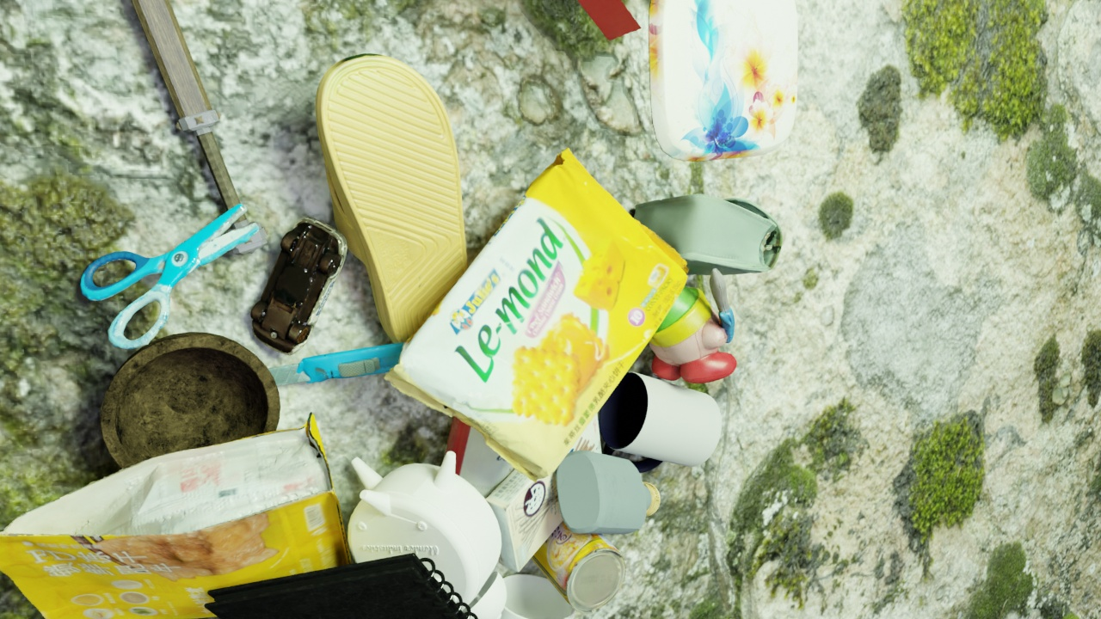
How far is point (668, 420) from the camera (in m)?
0.769
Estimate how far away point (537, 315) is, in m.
0.623
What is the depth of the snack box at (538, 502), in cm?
74.0
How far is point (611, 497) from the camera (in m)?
0.737
